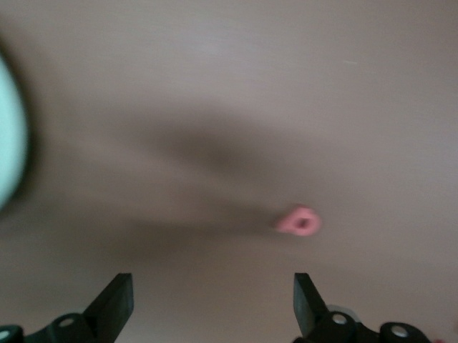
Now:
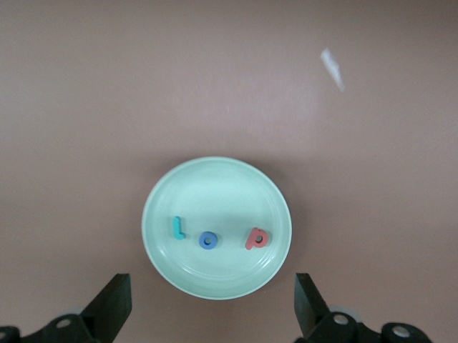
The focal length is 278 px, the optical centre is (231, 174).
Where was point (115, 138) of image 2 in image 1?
out of view
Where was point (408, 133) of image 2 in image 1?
[268, 48]
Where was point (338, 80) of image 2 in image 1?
out of view
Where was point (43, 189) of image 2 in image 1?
out of view
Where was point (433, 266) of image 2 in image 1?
[256, 263]
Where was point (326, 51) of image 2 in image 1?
out of view
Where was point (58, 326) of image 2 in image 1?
on the gripper
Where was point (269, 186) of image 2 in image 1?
out of view
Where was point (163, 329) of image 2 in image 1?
out of view
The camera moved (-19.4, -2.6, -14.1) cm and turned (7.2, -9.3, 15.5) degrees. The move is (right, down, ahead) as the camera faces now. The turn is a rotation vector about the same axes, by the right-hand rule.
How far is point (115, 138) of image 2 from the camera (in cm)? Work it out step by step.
Match in image 1: out of view, so can't triangulate
Depth ≈ 37.8 cm
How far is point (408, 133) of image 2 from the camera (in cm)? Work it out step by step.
Match in image 1: (268, 48)
Lens distortion: small
Without the rotation = (268, 48) rotated by (-7.2, 9.3, -15.5) degrees = (282, 74)
Disparity in x = 282 - 408 = -126 px
Pixels from centre = 282 - 231 = 51 px
Depth = (focal length · move right - pixels from centre · move ahead) / disparity = (278 · (-19.4) - 51 · (-14.1)) / (-126) = (-5393.2 - (-719.1)) / (-126) = -4674.1 / (-126) = 37.1 cm
